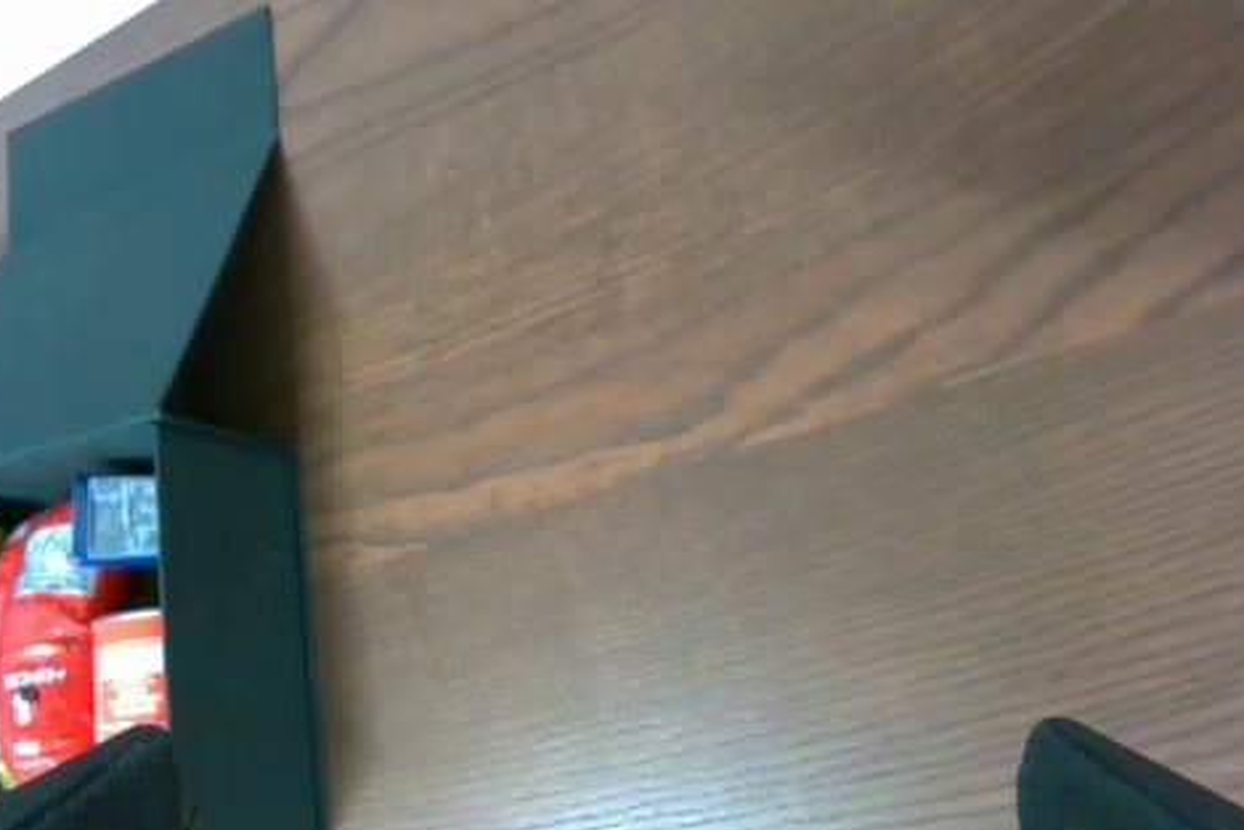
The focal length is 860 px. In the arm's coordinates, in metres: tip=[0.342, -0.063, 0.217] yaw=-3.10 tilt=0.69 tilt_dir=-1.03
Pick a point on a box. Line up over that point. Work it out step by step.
Box: at (51, 399)
Spot straight below the gripper: (830, 669)
Error right in the image ≈ -0.316 m
Error up in the image ≈ 0.110 m
Image right, in the arm's axes = (cos(yaw), sin(yaw)) = (cos(-3.10), sin(-3.10)) = (-0.999, -0.042)
Image up, in the arm's axes = (-sin(yaw), cos(yaw)) = (0.042, -0.999)
Move = error right * image right + error up * image up = -0.316 * (-0.999, -0.042) + 0.110 * (0.042, -0.999) = (0.320, -0.097) m
Goal = tip + move = (0.342, -0.063) + (0.320, -0.097) = (0.662, -0.160) m
Distance to move = sqrt(0.320^2 + (-0.097)^2) = 0.334 m
Lined up already (within 0.02 m)? 0.334 >= 0.02, so no
